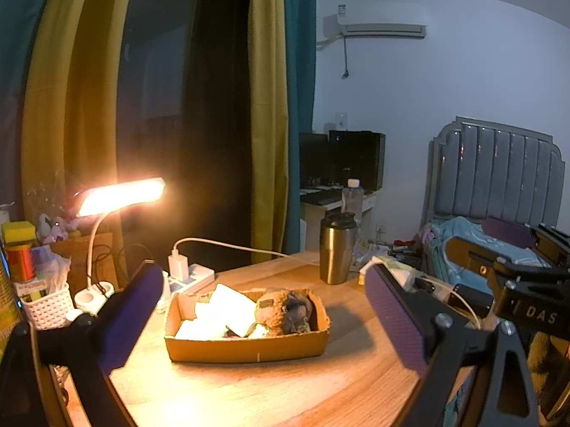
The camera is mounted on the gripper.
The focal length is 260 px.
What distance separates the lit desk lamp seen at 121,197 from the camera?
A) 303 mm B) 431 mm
A
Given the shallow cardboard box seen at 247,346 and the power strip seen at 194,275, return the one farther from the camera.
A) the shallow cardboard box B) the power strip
B
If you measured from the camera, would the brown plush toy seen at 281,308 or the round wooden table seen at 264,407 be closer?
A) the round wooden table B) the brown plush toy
A
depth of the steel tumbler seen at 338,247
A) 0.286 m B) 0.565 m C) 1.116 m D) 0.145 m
B
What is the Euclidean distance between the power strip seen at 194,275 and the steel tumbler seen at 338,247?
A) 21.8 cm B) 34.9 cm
B
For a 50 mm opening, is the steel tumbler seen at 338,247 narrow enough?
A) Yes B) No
B
